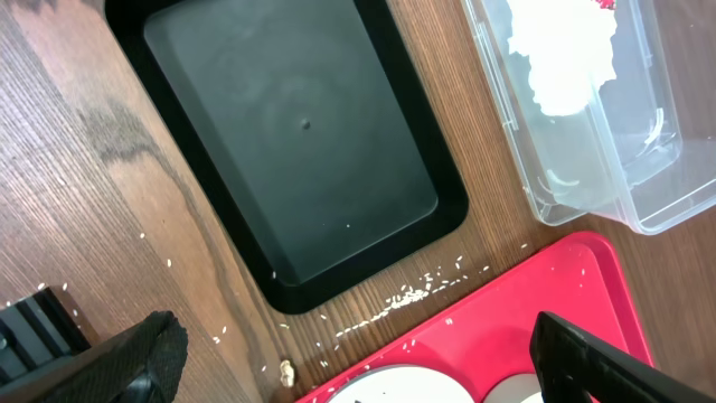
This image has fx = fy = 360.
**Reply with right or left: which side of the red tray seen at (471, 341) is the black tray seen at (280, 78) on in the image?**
Left

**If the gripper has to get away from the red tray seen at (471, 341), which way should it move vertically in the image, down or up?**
Up

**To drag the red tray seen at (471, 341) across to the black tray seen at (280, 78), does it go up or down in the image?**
Up

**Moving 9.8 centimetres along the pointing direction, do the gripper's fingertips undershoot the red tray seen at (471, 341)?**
Yes

